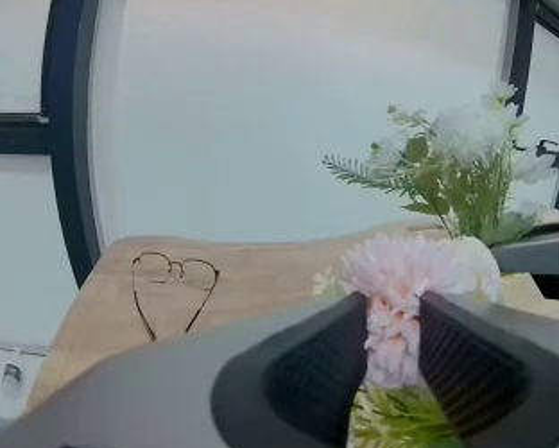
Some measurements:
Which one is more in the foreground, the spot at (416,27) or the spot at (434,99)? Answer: spot at (416,27)
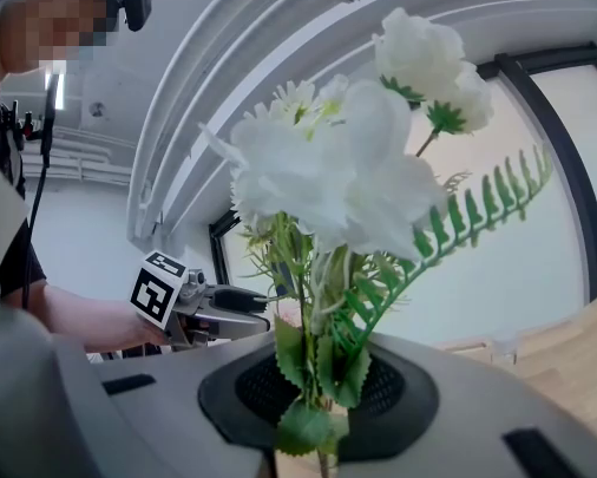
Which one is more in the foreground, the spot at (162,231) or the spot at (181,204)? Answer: spot at (181,204)
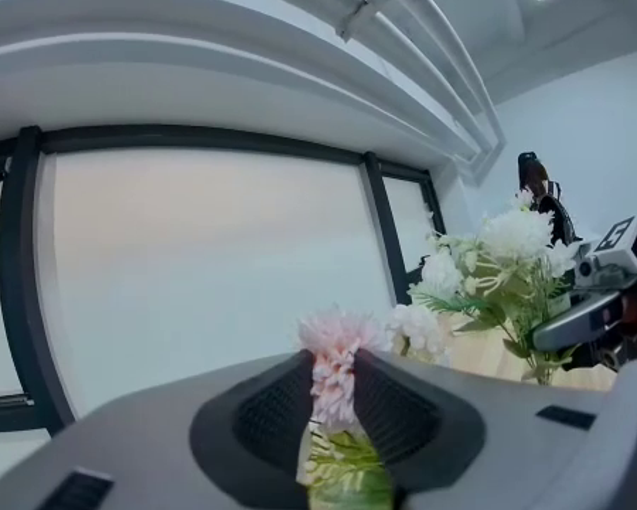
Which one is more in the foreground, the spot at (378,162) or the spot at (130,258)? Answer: spot at (130,258)
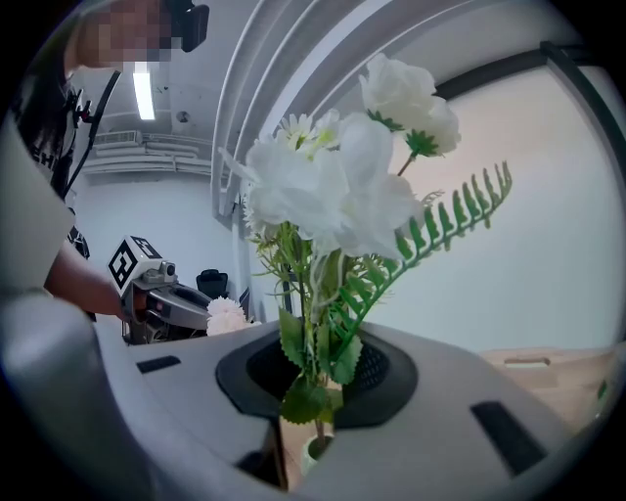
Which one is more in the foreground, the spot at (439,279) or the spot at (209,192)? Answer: spot at (439,279)
